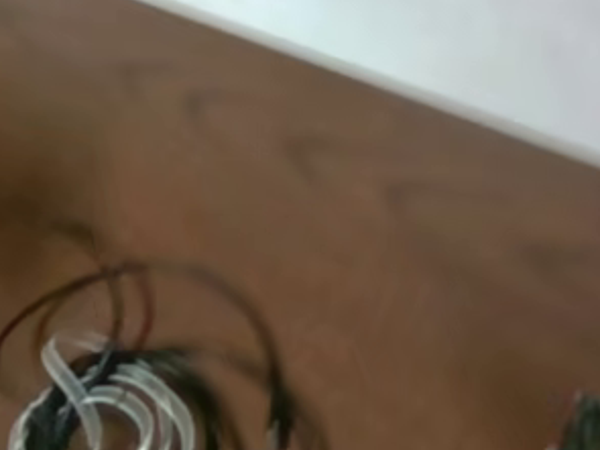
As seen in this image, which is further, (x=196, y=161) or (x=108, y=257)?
(x=196, y=161)

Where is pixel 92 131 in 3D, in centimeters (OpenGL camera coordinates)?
(-18.3, 8.2, -56.3)

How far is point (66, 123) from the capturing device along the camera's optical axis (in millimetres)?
571

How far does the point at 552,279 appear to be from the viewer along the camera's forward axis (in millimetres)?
449

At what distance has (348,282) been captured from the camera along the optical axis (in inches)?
17.82

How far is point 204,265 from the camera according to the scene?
0.465m

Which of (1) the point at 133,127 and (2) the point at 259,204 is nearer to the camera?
(2) the point at 259,204

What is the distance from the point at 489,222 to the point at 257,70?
0.253 meters

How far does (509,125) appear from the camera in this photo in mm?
537

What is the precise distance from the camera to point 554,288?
0.445m

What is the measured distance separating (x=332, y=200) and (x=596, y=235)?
0.179 metres

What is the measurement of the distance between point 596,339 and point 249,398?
0.212 meters

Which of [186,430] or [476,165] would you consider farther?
[476,165]

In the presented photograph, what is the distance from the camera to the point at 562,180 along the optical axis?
0.503 meters

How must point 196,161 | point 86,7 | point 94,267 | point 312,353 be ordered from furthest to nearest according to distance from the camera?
point 86,7 > point 196,161 > point 94,267 > point 312,353

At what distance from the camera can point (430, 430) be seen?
38.6 centimetres

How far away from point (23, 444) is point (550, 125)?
16.83 inches

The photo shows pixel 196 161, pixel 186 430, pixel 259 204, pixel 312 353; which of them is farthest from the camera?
pixel 196 161

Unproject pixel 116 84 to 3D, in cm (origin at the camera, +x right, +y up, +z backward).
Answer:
(-17.2, 13.2, -60.3)

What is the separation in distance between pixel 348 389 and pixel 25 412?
0.195 metres

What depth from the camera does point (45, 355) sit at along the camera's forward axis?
0.422 meters

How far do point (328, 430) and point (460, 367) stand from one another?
89 millimetres

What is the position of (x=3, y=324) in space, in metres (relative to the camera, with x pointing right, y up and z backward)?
(-0.208, -0.070, -0.439)
